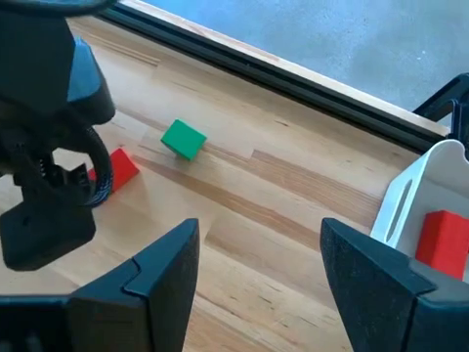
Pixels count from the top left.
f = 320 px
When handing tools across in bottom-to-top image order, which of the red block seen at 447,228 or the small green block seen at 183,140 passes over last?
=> The small green block
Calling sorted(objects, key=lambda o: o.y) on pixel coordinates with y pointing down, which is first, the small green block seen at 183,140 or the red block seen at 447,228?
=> The small green block
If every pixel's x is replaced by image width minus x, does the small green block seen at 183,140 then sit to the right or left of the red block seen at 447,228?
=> Right
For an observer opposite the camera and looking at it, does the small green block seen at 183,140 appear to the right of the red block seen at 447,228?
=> Yes
